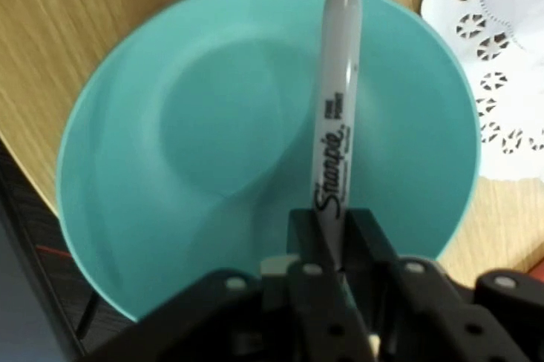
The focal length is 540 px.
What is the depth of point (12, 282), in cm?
63.1
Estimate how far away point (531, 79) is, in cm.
26.9
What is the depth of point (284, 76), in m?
0.257
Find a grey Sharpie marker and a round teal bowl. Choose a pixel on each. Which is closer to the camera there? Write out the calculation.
Grey Sharpie marker: at (343, 1), depth ≈ 14.6 cm
Round teal bowl: at (185, 156), depth ≈ 27.0 cm
Compare the depths: 14.6 < 27.0
Closer: grey Sharpie marker
